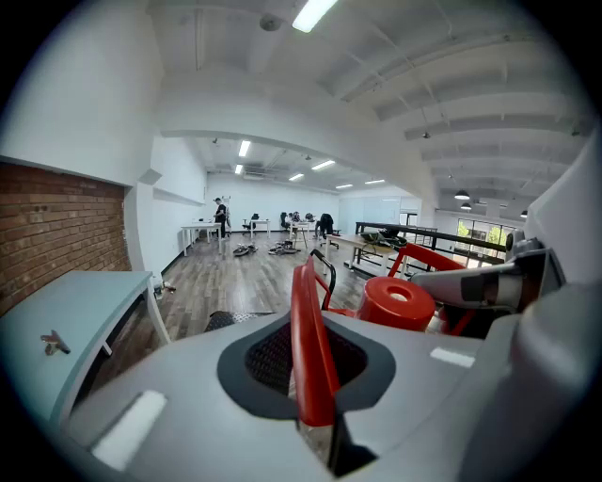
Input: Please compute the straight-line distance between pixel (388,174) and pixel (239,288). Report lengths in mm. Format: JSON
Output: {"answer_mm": 3913}
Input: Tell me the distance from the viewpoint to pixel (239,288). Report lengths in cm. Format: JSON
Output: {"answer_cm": 187.7}
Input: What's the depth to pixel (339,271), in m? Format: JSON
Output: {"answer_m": 2.690}
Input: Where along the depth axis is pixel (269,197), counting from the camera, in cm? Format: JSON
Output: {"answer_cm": 653.2}
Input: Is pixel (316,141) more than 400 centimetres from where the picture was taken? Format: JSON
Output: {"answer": false}
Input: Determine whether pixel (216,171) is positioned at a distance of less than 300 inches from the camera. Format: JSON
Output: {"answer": true}
